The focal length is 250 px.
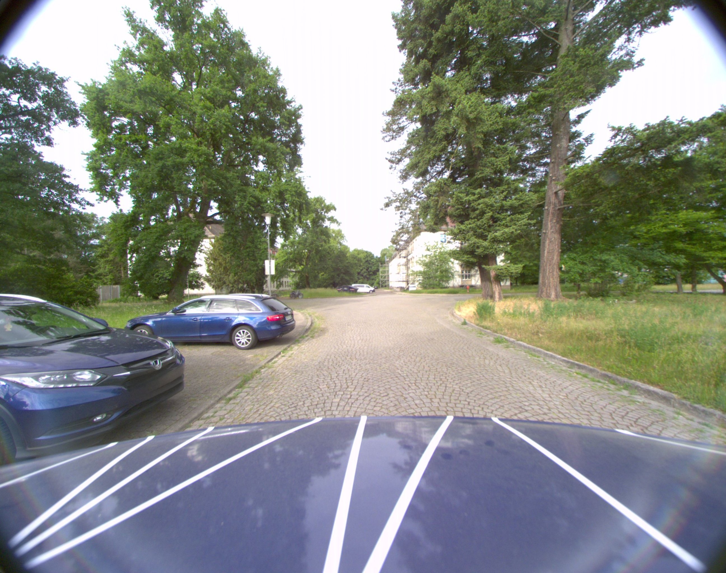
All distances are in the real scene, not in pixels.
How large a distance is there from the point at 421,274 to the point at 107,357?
138 ft

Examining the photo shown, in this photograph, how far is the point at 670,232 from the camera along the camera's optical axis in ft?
62.1

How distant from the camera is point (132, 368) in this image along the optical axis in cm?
287

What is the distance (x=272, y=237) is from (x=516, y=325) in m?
27.1

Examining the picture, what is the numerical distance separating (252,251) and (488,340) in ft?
63.4

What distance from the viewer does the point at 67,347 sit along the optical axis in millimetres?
3141

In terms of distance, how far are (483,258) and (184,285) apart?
2417cm

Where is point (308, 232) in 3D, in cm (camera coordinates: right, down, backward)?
(-1442, -1474, -6582)

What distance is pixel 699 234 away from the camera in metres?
17.4

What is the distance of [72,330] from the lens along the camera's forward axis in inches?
136

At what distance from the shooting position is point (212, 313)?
23.0 ft

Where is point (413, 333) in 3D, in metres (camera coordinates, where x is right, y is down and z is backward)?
(1.73, 1.53, -8.92)

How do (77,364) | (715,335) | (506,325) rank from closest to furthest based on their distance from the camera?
(77,364) → (715,335) → (506,325)

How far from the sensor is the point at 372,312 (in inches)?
620

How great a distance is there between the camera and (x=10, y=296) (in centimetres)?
1755

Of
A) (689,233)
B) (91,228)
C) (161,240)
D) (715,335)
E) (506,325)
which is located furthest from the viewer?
(689,233)

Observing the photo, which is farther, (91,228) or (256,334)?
(91,228)

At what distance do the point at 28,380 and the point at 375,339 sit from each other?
6721 millimetres

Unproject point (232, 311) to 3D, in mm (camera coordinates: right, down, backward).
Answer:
(-4039, 681, -7812)

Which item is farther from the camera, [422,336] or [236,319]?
[422,336]

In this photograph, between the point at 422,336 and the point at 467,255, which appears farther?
the point at 467,255

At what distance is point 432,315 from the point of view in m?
14.0

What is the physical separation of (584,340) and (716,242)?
24087mm
